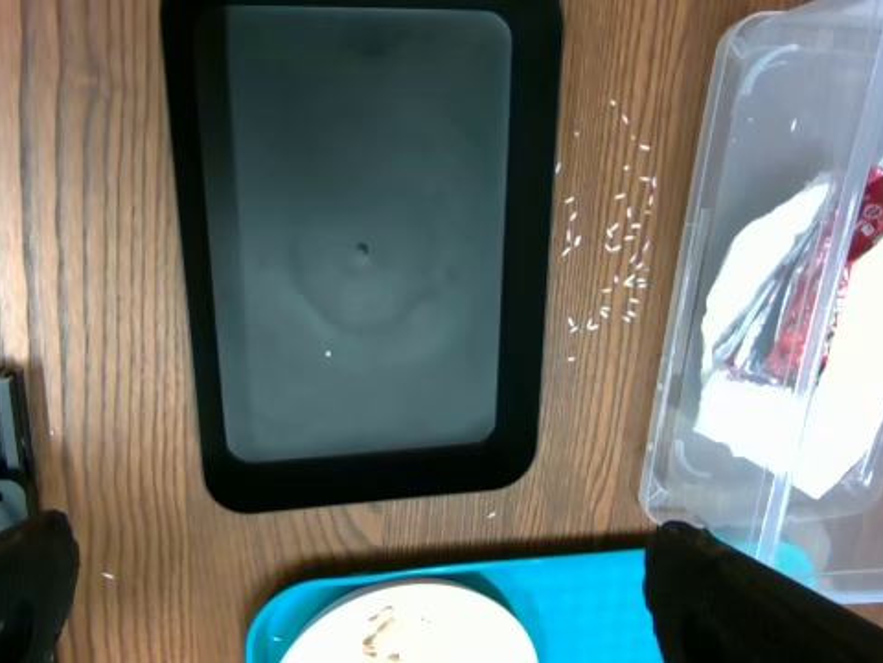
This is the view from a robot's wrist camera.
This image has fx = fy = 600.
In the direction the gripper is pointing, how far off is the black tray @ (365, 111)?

26.4 centimetres

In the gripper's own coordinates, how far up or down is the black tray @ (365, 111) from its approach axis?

3.9 centimetres up

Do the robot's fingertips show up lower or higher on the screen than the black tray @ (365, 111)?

lower

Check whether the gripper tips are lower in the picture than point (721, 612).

no

